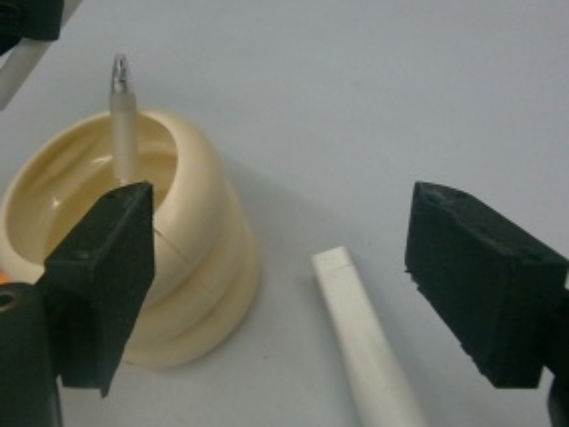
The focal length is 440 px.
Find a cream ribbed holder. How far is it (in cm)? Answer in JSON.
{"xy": [195, 239], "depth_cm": 16.2}
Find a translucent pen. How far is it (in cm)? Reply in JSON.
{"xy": [123, 127], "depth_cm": 18.8}
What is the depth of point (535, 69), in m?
0.276
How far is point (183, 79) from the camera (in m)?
0.367
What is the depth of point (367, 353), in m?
0.184
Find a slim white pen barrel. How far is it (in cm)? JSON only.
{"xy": [37, 57], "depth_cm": 22.5}
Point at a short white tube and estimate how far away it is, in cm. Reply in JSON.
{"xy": [363, 345], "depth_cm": 18.7}
